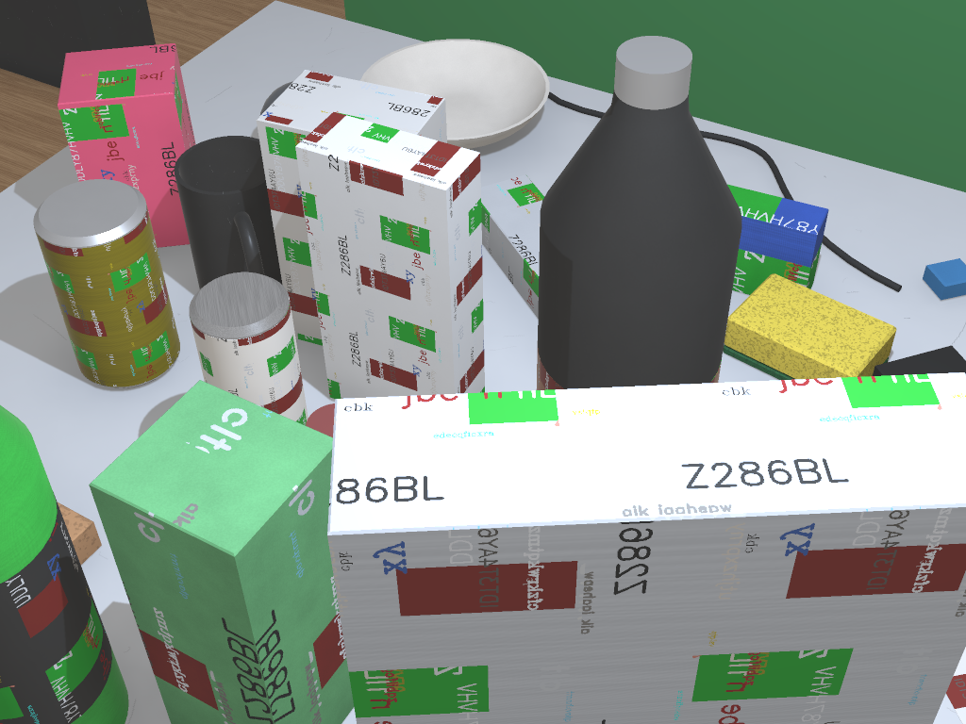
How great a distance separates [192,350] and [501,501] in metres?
0.509

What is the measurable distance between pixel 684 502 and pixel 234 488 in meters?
0.210

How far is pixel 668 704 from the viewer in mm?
437

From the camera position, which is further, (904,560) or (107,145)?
(107,145)

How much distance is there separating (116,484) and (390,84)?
0.609m

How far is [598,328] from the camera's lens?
549 mm

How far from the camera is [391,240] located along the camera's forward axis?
68.6 centimetres

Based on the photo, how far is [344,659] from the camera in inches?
24.09

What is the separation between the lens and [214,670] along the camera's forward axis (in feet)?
1.855

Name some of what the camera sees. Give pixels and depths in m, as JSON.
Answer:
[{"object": "mug", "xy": [228, 215], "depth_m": 0.806}]

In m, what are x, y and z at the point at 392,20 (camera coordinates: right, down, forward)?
(-0.092, -0.350, 1.300)

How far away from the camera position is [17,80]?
237.9 cm

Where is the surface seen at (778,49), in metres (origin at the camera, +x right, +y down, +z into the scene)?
(0.256, -0.271, 1.100)

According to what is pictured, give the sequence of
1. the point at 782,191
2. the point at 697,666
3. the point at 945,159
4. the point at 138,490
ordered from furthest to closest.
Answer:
the point at 945,159 > the point at 782,191 > the point at 138,490 > the point at 697,666

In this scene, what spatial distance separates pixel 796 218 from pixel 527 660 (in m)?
0.495

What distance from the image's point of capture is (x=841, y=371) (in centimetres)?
77.3

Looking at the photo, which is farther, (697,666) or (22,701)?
(22,701)

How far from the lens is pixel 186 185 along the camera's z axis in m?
0.804
